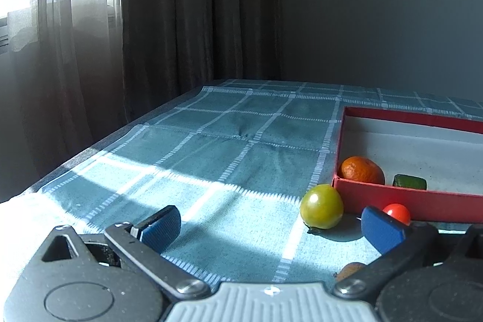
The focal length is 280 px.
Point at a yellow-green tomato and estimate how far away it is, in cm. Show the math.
Position in the image: (321, 206)
Opposite edges: (321, 184), (321, 229)
Apparent span = 229 - 184 = 45 px
Real span ≈ 3.5 cm
Distance from the camera = focal length · real span / apparent span = 280 · 3.5 / 45 = 21.8 cm
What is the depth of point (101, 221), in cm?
20.6
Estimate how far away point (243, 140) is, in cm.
35.8
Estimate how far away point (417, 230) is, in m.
0.09
